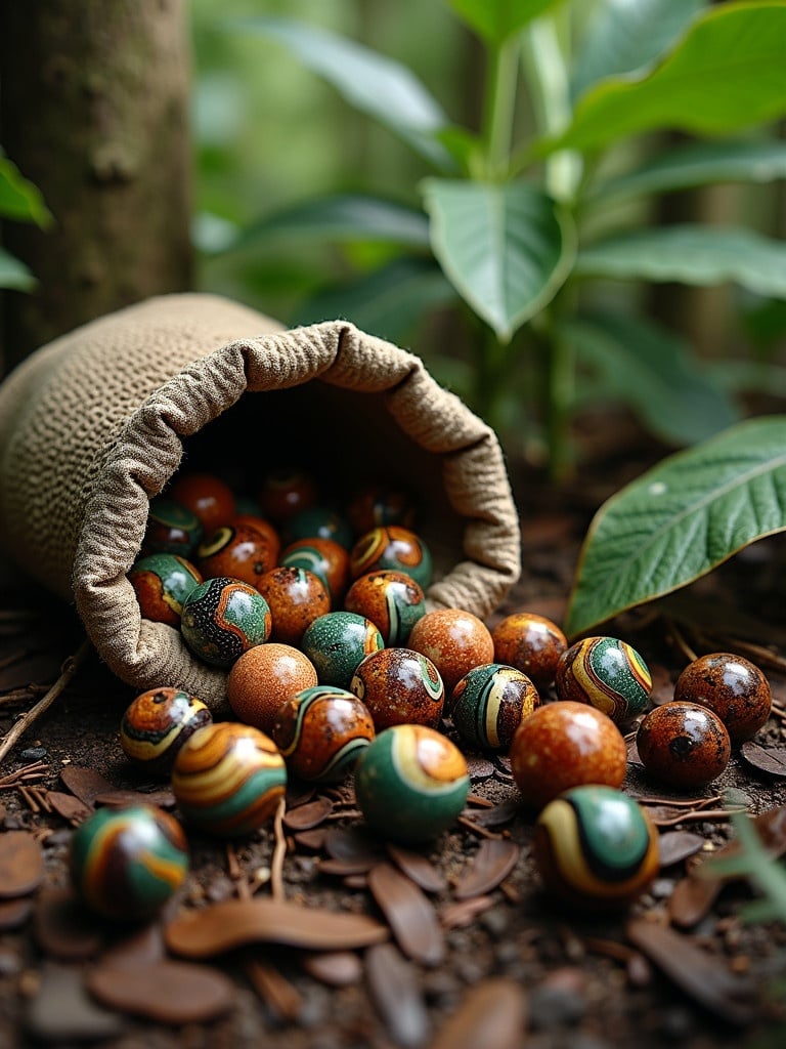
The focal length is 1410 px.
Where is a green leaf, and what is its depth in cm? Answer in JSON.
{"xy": [363, 82], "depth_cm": 34.2}
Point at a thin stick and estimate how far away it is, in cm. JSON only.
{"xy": [278, 854], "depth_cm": 19.9}
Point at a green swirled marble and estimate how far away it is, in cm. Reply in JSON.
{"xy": [410, 784], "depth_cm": 19.4}
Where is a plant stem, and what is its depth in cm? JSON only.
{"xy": [499, 106], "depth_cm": 34.2}
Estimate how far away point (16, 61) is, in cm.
30.7
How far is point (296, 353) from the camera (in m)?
0.228
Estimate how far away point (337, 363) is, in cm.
23.5
